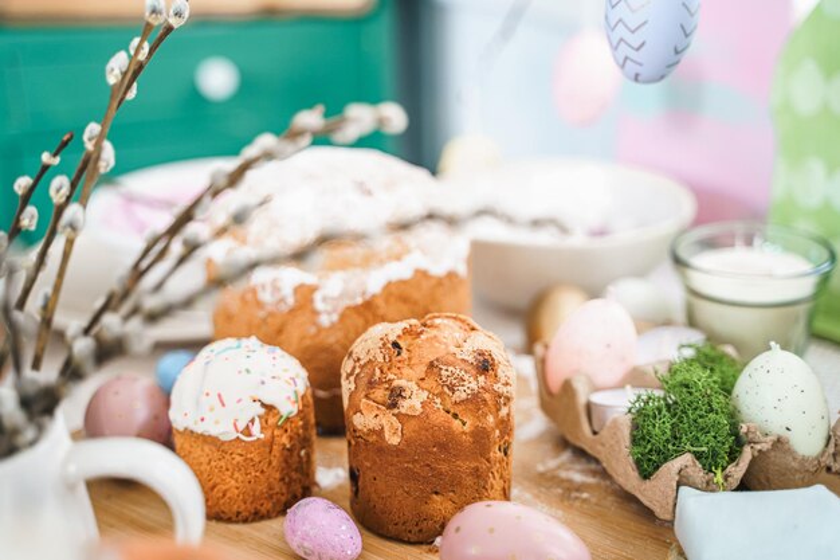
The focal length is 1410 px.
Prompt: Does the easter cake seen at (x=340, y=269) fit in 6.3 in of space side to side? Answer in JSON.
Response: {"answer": true}

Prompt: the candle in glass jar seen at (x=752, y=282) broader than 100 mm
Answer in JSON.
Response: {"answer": false}

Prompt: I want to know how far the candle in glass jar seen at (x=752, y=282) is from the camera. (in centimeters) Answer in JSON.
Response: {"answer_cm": 76.5}

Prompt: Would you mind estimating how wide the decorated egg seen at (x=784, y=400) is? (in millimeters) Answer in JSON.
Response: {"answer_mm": 36}

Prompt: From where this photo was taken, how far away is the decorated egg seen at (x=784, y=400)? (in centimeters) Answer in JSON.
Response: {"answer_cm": 65.5}

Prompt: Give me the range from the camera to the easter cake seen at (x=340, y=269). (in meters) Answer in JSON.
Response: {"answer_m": 0.749}

